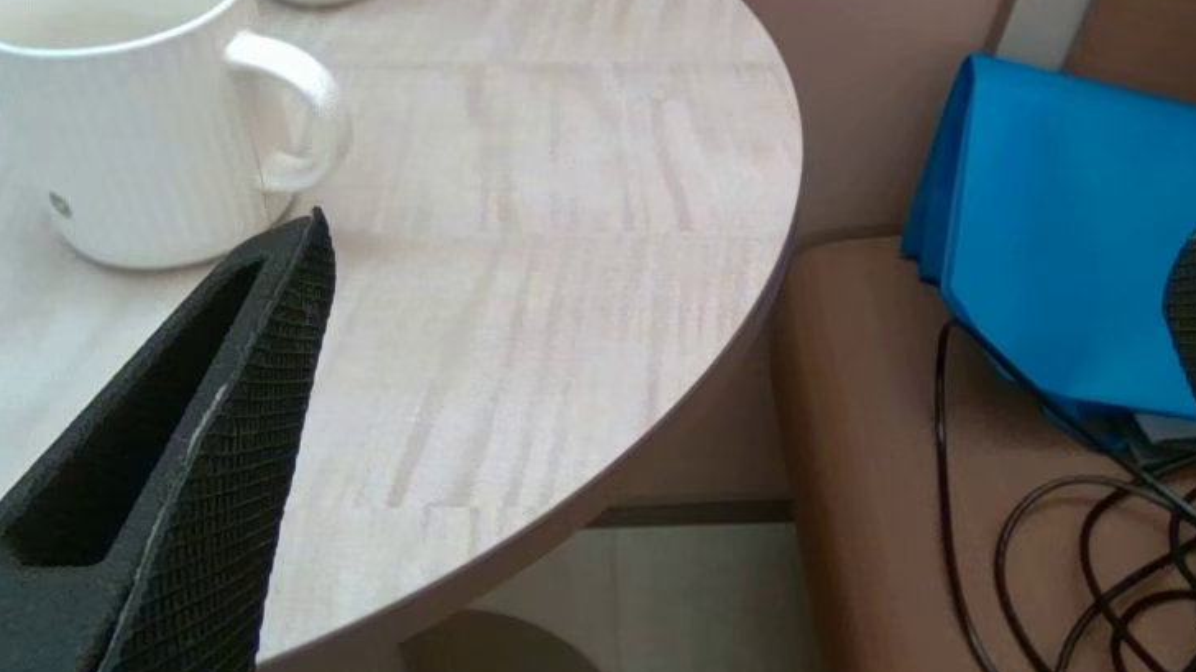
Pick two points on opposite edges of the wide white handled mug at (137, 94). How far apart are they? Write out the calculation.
Real size ~ 9.0 cm
Endpoints: (24, 160), (250, 29)
Size in pixels = sqrt((250 - 24)**2 + (160 - 29)**2) = 261 px
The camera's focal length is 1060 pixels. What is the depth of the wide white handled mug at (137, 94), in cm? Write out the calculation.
Distance from the camera = focal length * real size / size in pixels = 1060 * 9.0 / 261 = 36.6 cm
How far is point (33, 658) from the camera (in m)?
0.066
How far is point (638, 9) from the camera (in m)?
0.550
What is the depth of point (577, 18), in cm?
54.3
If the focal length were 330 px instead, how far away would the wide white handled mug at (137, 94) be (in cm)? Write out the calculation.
Distance from the camera = focal length * real size / size in pixels = 330 * 9.0 / 261 = 11.4 cm
